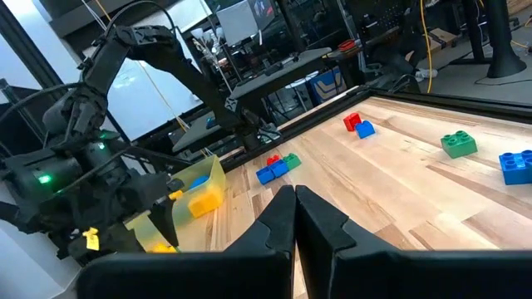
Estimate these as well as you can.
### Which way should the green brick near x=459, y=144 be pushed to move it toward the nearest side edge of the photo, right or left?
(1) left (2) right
2

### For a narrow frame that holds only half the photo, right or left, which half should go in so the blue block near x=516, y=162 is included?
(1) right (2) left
1

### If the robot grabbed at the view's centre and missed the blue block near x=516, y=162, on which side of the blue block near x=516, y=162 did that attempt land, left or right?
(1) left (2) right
1

